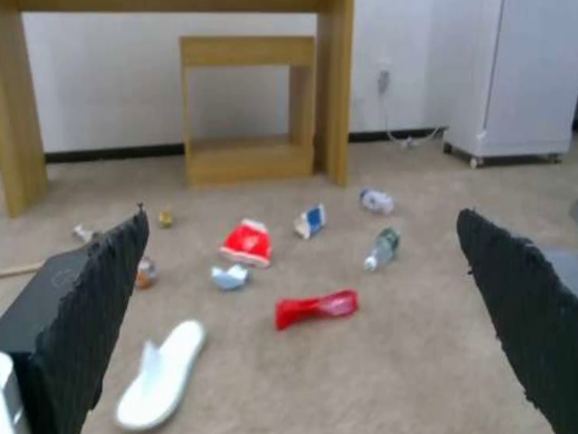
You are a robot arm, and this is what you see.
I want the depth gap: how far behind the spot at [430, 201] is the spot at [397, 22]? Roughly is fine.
66 centimeters.
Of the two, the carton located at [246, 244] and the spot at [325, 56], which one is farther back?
The spot at [325, 56].
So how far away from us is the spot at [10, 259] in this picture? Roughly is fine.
111 centimeters.
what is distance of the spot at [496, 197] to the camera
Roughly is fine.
162 centimeters.
